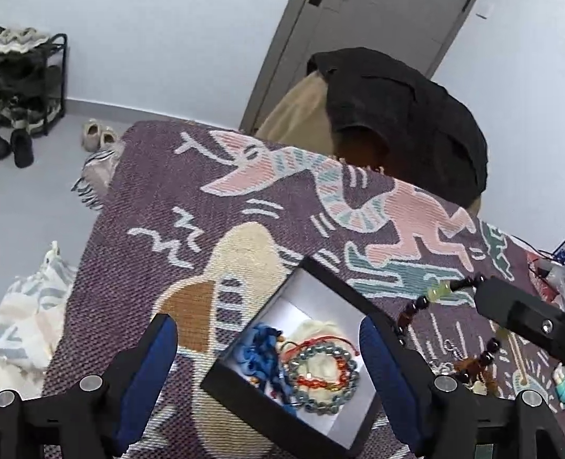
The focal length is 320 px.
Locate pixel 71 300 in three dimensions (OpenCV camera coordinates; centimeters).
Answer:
(-15.0, 5.1, 19.1)

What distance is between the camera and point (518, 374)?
1.103 feet

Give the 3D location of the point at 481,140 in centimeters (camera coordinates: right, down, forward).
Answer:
(49.2, -21.9, 66.9)

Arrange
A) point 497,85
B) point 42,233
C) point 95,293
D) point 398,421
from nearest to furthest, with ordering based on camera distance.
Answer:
point 398,421 → point 95,293 → point 42,233 → point 497,85

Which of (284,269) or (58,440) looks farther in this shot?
(284,269)

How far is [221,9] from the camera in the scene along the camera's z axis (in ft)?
4.040

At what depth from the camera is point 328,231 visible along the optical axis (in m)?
0.379

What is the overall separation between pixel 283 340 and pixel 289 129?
47.7cm

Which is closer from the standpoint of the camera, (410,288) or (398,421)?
(398,421)

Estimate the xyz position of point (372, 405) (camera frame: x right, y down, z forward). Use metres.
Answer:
(0.063, 0.119, 0.191)

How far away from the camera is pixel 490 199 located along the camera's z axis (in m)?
1.141

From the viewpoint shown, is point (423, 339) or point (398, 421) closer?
point (398, 421)

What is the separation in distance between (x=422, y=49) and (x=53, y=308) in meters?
1.888

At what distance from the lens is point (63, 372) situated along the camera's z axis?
0.512ft

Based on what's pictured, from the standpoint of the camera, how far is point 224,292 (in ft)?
0.879

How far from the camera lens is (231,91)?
5.153 ft

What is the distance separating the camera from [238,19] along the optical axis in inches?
50.52

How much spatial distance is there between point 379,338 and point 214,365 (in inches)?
4.34

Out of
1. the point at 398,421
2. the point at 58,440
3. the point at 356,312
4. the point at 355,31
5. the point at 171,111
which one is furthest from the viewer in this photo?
the point at 171,111

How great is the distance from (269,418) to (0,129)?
1.842m

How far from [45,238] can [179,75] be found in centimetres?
102.0

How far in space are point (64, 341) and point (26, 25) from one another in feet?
5.998

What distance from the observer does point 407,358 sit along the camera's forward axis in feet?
0.287
